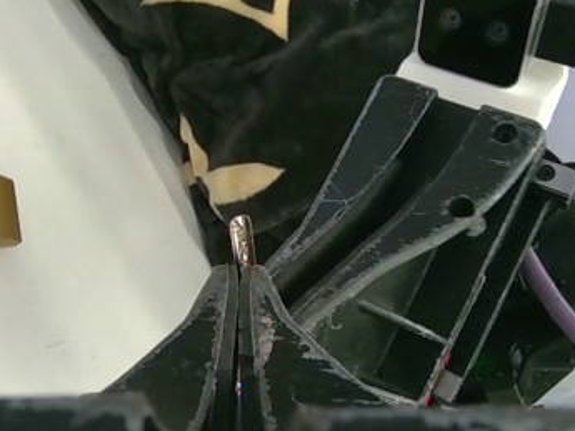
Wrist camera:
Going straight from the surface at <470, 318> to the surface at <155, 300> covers 332 mm.
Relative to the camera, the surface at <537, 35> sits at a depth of 234 mm.
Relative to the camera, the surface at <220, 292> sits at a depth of 125 mm.
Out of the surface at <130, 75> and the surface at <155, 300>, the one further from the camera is the surface at <130, 75>.
